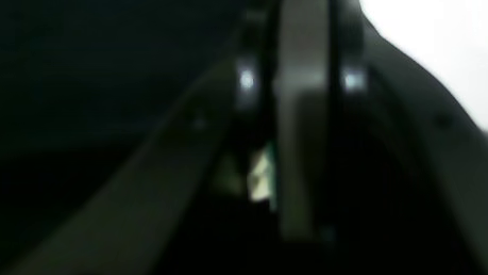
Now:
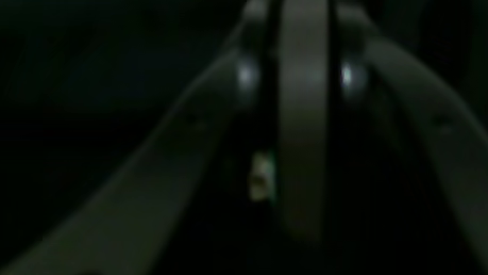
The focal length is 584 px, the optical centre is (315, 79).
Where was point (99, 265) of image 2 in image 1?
on the gripper
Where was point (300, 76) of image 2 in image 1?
moved
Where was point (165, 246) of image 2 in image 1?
on the gripper
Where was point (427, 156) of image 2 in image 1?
on the gripper
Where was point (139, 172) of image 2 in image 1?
on the gripper
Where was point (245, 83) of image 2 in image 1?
on the gripper
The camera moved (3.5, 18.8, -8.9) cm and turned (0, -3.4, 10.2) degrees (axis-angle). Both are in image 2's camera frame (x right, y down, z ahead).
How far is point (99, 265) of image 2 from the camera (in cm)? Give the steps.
Match in image 1: it moves with the camera, so can't triangulate
Depth by eye ≈ 6.0 cm
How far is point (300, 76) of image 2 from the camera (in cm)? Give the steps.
Match in image 1: it moved, so can't triangulate
Depth by eye ≈ 9.7 cm
